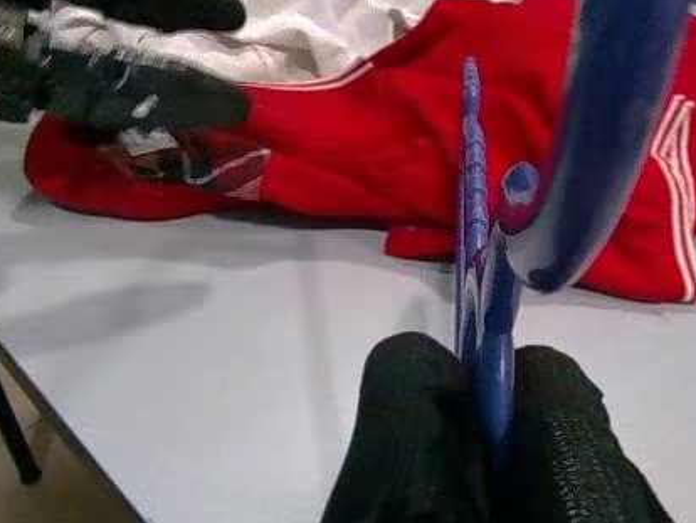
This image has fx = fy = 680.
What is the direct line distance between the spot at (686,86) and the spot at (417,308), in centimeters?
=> Roughly 22.1 cm.
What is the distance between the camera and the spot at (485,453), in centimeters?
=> Roughly 7.1 cm.
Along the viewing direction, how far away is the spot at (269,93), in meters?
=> Roughly 0.318 m.
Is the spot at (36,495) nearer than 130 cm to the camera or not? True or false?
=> True.
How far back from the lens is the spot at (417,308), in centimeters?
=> Roughly 26.8 cm.
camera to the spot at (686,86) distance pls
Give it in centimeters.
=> Roughly 36.4 cm.
